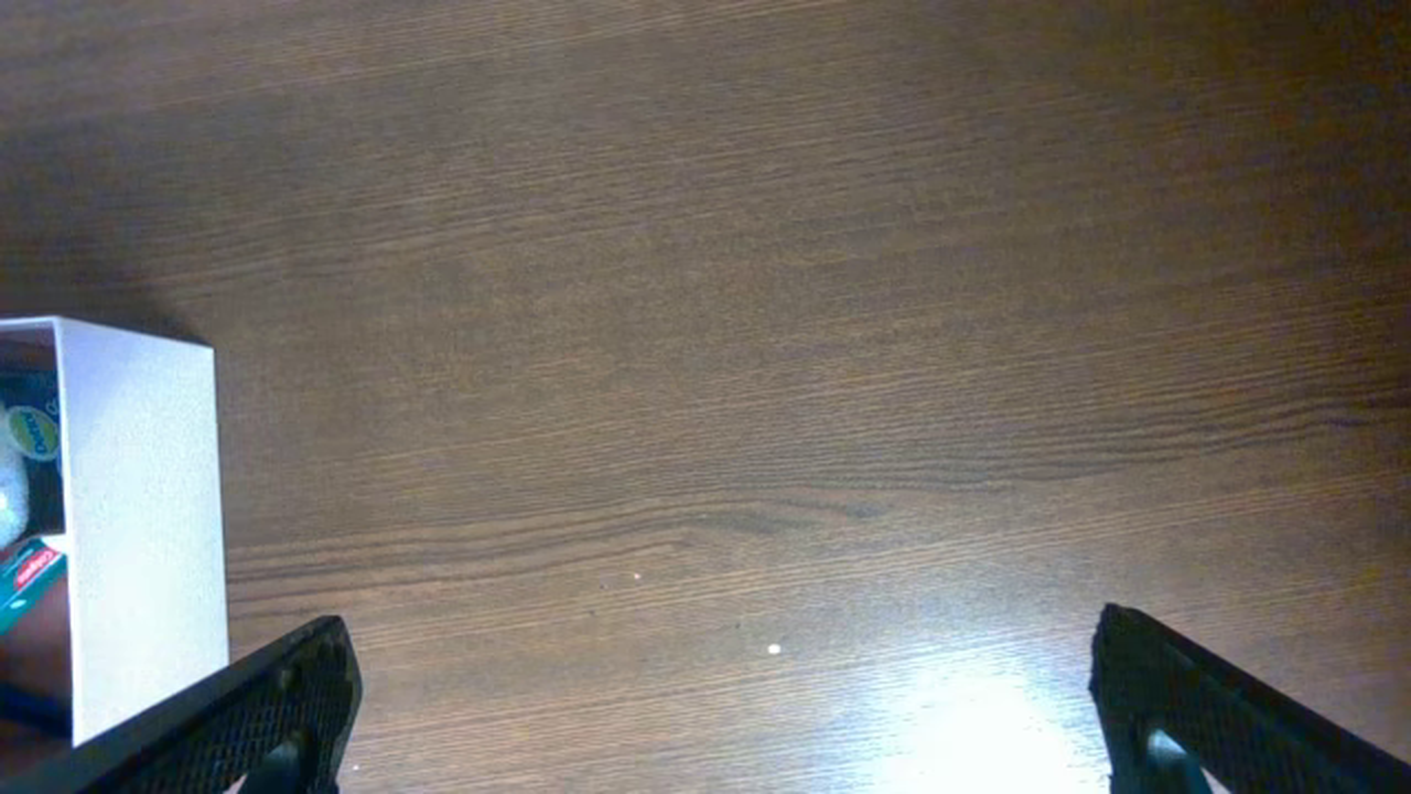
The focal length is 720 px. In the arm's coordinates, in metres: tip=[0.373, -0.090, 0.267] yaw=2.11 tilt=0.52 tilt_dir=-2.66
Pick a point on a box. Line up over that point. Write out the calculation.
Box: at (139, 462)
Spot straight below the gripper: (684, 510)
Error right in the picture ≈ -0.238 m
Error up in the picture ≈ 0.023 m
Picture right, in the arm's axes = (cos(yaw), sin(yaw)) = (cos(2.11), sin(2.11)) = (-0.513, 0.858)
Picture up, in the arm's axes = (-sin(yaw), cos(yaw)) = (-0.858, -0.513)
Move = error right × picture right + error up × picture up = -0.238 × (-0.513, 0.858) + 0.023 × (-0.858, -0.513) = (0.102, -0.216) m
Goal = tip + move = (0.373, -0.090) + (0.102, -0.216) = (0.475, -0.306) m
Length of the move = √(0.102² + (-0.216)²) = 0.239 m
Lined up already (within 0.02 m)? 0.239 ≥ 0.02, so no
